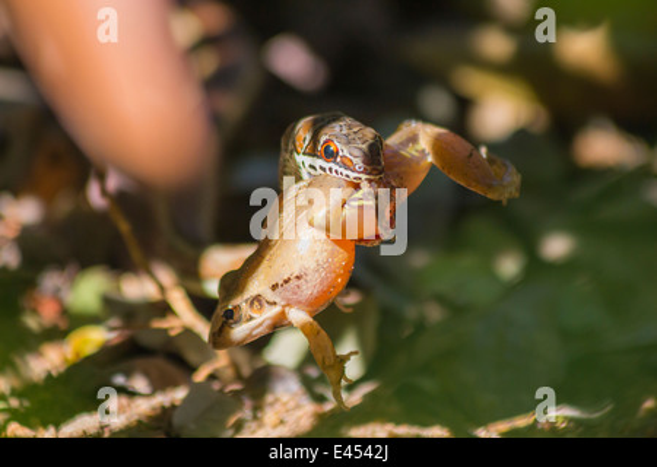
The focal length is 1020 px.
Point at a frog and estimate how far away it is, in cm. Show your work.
Pixel: (311, 226)
Edge pixels: (215, 346), (434, 124)
Size in the image = sqrt((434 - 215)**2 + (346 - 124)**2) = 312 px
Actual size ~ 4.7 cm
Depth = focal length * actual size / size in the image = 1020 * 4.7 / 312 = 15.4 cm
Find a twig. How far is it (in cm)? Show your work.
Pixel: (143, 264)
Edge pixels: (97, 168), (205, 339)
Size in the image = sqrt((205 - 97)**2 + (339 - 168)**2) = 202 px
Actual size ~ 4.0 cm
Depth = focal length * actual size / size in the image = 1020 * 4.0 / 202 = 20.2 cm
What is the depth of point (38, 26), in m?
0.211
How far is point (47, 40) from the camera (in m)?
0.212
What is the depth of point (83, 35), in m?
0.209
